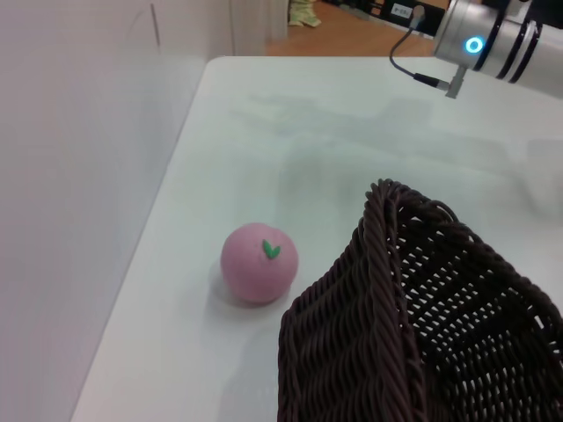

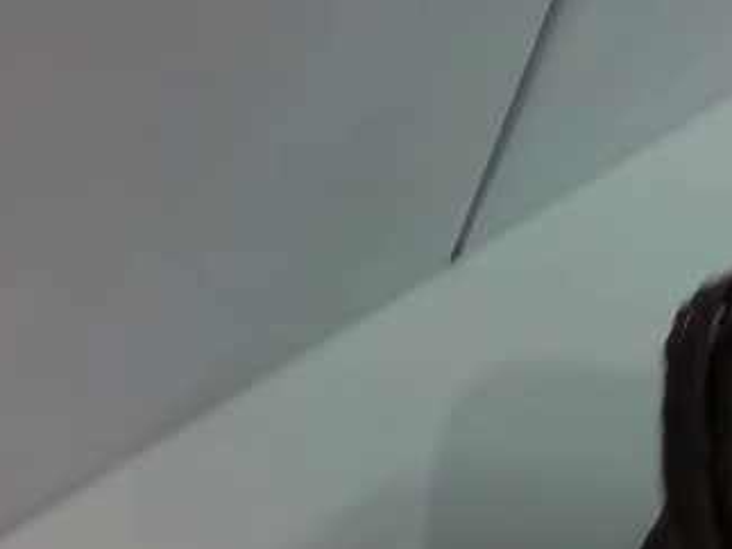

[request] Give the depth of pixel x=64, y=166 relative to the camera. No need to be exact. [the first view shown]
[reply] 36 cm
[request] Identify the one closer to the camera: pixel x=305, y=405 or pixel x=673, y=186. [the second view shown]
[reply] pixel x=305, y=405
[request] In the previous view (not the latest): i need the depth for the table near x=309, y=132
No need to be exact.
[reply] 63 cm
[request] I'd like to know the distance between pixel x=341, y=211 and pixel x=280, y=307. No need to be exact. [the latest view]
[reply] 3 cm
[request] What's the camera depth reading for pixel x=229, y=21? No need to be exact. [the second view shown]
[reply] 26 cm
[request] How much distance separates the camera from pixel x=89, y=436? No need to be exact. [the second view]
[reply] 34 cm
